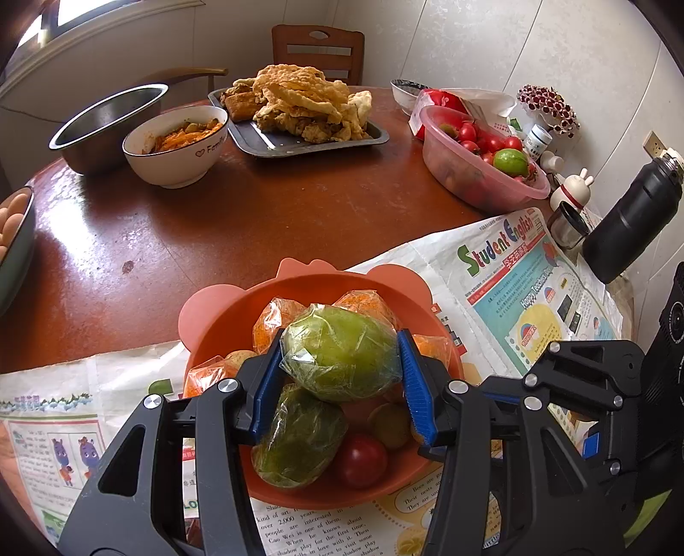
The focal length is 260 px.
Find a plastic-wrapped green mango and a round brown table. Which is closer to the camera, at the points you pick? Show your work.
Plastic-wrapped green mango: at (340, 353), depth: about 9.1 cm
Round brown table: at (240, 222), depth: about 21.2 cm
Compare the depths: 9.1 < 21.2
Closer to the camera: plastic-wrapped green mango
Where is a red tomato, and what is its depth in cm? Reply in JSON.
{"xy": [361, 459], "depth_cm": 10.0}
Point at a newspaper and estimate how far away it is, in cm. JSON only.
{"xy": [513, 274], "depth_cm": 24.5}
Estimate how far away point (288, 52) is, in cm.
72.9
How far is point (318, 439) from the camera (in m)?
0.094
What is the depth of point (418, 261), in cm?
22.1
